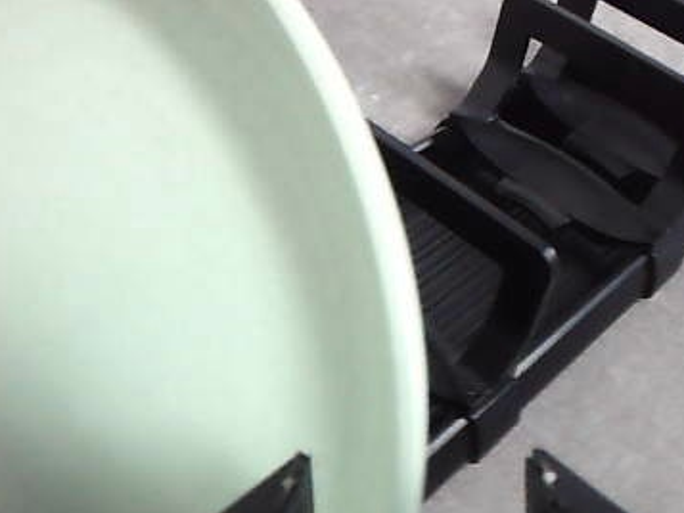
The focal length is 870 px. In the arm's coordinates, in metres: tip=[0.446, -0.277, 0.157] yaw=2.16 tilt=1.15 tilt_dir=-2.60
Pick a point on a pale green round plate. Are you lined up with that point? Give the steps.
Pale green round plate: at (106, 280)
Spot straight below the gripper: (420, 481)
Error right in the picture ≈ -0.065 m
Error up in the picture ≈ 0.060 m
Picture right, in the arm's axes = (cos(yaw), sin(yaw)) = (cos(2.16), sin(2.16)) = (-0.556, 0.831)
Picture up, in the arm's axes = (-sin(yaw), cos(yaw)) = (-0.831, -0.556)
Move = error right × picture right + error up × picture up = -0.065 × (-0.556, 0.831) + 0.060 × (-0.831, -0.556) = (-0.014, -0.087) m
New position = tip + move = (0.446, -0.277) + (-0.014, -0.087) = (0.432, -0.364) m
Distance to move = √((-0.014)² + (-0.087)²) = 0.088 m
Lined up (within 0.02 m)? 0.088 ≥ 0.02, so no
